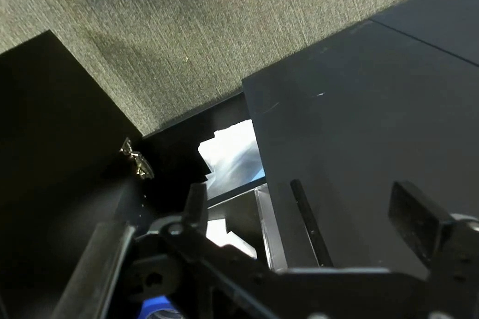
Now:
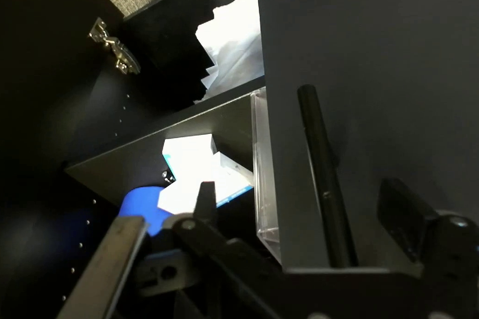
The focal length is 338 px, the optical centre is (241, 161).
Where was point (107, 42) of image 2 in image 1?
[132, 154]
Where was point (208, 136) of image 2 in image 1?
[222, 220]
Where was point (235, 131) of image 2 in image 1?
[242, 216]
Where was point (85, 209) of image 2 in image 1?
hidden
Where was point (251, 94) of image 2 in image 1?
[255, 189]
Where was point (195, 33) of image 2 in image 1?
[198, 148]
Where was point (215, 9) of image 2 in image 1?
[215, 132]
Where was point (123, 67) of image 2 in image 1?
[142, 173]
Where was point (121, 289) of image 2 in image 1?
on the gripper
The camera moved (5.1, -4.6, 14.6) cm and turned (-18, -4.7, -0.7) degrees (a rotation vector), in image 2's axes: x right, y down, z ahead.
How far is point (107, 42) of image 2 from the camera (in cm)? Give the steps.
In image 1: (132, 154)
Lens distortion: small
Corrected for the turn = (132, 154) rotated by (18, 4.7, 0.7) degrees = (157, 44)
Shift in x = 157 - 107 = 50 px
Pixels from centre = 157 - 241 = -84 px
Depth = (focal length * move right - pixels from centre * move ahead) / shift = (338 * 5.1 - (-84) * 14.6) / 50 = (1723.8 - (-1226.4)) / 50 = 2950.2 / 50 = 59.0 cm
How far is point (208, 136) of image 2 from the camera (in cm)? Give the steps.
In image 1: (222, 220)
Lens distortion: small
Corrected for the turn = (222, 220) rotated by (18, 4.7, 0.7) degrees = (250, 113)
Shift in x = 250 - 208 = 42 px
Pixels from centre = 250 - 241 = 9 px
Depth = (focal length * move right - pixels from centre * move ahead) / shift = (338 * 5.1 - 9 * 14.6) / 42 = (1723.8 - 131.4) / 42 = 1592.4 / 42 = 37.9 cm
